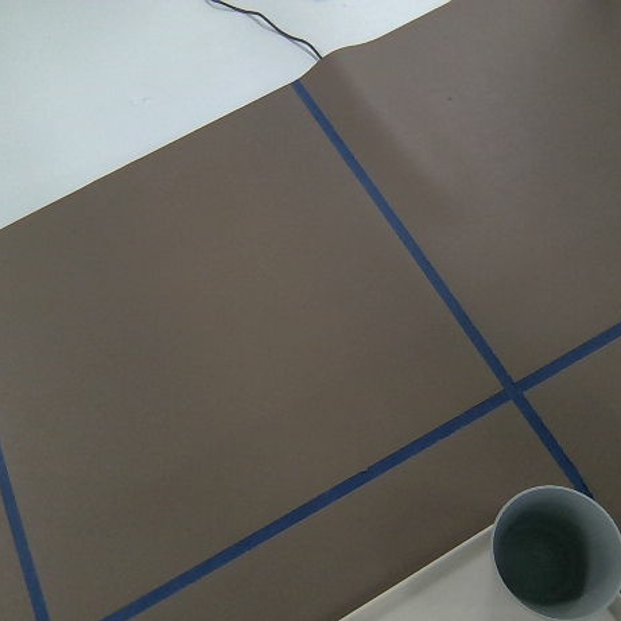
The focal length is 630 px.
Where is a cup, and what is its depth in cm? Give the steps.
Location: (557, 548)
Edges: (559, 486), (559, 618)
Size in the image = 618 - 486 = 132 px
True size ≈ 8.4 cm
Depth = focal length * true size / size in the image = 630 * 8.4 / 132 = 40.1 cm
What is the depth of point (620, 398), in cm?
48.4
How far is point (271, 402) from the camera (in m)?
0.52
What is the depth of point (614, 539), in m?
0.37
